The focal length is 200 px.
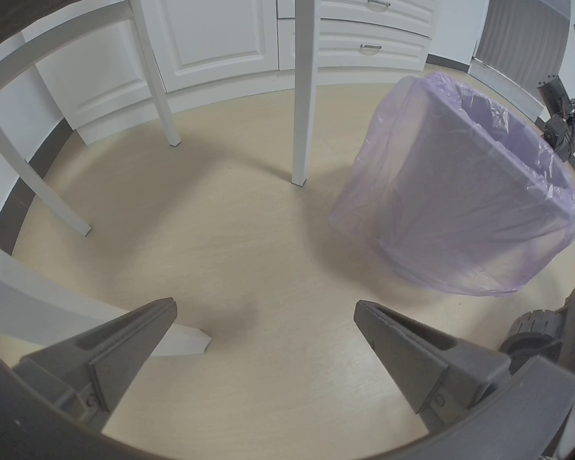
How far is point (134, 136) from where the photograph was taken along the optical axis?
498 millimetres

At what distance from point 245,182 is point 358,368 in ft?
1.240

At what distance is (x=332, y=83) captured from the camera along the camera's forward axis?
2.273ft

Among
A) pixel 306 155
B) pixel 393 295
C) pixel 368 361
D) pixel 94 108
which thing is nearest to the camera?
pixel 368 361

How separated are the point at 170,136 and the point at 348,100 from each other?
61.6 cm

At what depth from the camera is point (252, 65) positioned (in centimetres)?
52.3

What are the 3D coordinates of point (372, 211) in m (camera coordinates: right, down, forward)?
(0.155, -0.031, 0.349)

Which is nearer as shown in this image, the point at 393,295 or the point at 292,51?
the point at 393,295

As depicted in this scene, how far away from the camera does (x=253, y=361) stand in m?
0.237

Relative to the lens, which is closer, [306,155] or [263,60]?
[306,155]

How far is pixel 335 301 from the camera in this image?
283mm

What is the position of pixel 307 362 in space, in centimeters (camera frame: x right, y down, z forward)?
(3.0, 17.5, 24.0)

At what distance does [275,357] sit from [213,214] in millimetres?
258

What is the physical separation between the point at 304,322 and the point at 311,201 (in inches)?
8.35

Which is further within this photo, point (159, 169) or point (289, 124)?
point (289, 124)

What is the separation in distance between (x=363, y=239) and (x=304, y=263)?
0.370ft

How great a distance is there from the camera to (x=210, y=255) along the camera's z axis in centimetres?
31.0

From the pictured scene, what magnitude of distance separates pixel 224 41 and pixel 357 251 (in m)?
0.687

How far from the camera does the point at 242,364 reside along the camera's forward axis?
0.767 feet

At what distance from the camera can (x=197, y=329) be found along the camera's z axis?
0.236 m

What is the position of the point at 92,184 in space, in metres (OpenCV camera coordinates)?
(-0.551, -0.116, 0.389)

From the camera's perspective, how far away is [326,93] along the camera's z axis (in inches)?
25.49

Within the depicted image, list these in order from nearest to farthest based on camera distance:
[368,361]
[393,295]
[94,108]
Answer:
[368,361], [393,295], [94,108]
